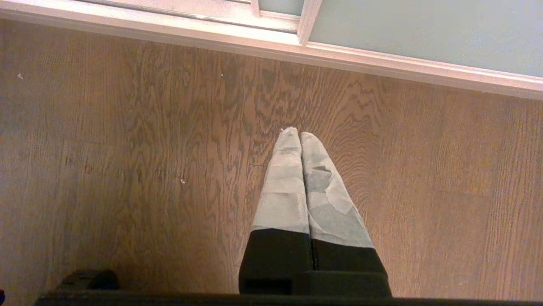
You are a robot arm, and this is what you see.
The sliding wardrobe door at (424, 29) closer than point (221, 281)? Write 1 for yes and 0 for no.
1
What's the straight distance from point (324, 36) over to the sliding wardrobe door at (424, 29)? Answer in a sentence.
The distance from point (324, 36) to the sliding wardrobe door at (424, 29) is 140 millimetres.
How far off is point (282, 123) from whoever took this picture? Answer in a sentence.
The distance from the camera to point (282, 123) is 560 millimetres.
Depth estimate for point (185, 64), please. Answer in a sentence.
Point (185, 64) lies at roughly 553 millimetres from the camera.
